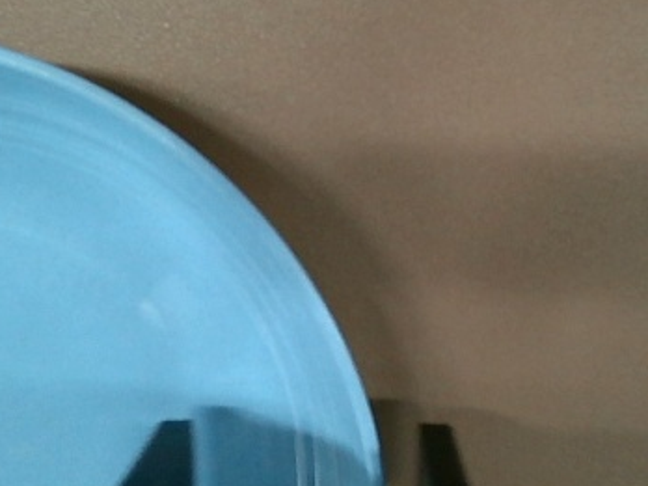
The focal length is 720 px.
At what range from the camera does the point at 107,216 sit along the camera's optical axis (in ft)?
0.507

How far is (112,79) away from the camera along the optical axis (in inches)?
6.16

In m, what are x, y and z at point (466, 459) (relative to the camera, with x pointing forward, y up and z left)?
(0.165, -0.049, -0.032)

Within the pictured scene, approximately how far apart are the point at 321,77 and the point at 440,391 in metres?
0.074

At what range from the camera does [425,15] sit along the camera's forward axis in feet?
0.483

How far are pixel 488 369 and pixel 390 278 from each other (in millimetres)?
30

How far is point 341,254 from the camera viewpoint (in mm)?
159

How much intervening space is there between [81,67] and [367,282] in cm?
7.8

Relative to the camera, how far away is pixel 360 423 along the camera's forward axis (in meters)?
0.145

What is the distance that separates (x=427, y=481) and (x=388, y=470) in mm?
34

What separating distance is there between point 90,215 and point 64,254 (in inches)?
0.45

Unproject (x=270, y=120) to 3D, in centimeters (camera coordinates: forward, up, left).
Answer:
(15.4, 2.7, 1.1)

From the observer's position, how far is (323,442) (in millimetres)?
156

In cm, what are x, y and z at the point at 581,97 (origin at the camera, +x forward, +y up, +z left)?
(14.7, 3.0, -5.4)

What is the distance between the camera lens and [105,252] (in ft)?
0.517

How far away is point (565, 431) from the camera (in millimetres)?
162

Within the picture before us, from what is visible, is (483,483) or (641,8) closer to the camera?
(641,8)

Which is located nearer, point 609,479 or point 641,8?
point 641,8

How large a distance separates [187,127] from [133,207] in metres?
0.021

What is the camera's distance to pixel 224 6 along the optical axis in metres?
0.151
